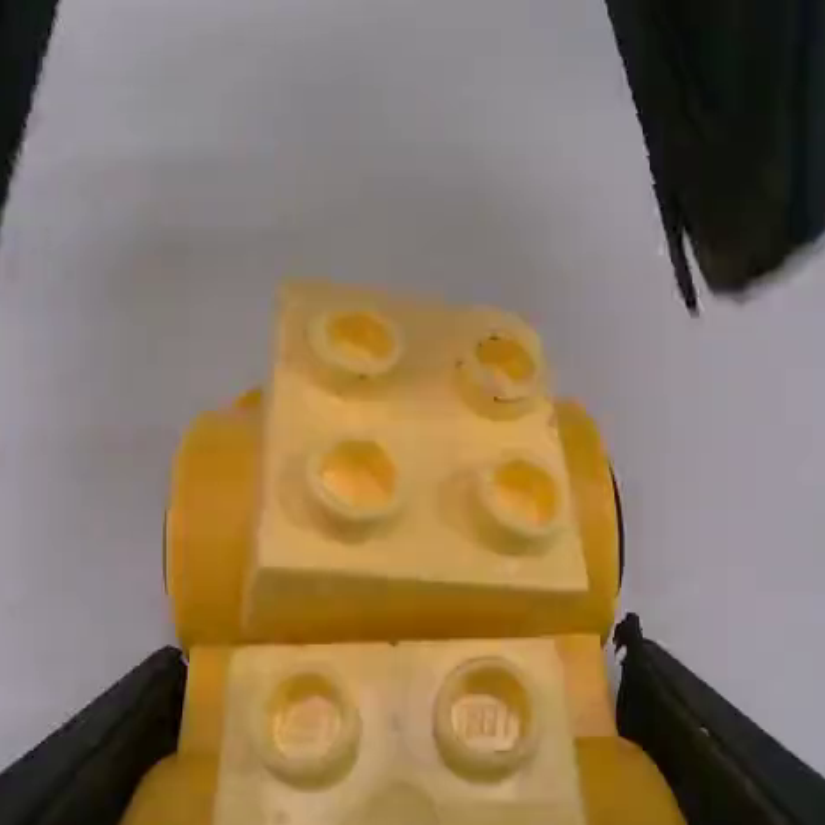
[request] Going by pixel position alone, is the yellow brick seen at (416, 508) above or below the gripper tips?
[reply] above
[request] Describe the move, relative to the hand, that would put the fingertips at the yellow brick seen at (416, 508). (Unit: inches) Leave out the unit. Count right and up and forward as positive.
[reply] (+0.0, +1.5, -0.6)
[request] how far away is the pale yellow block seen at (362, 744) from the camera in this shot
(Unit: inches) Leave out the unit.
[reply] 2.3
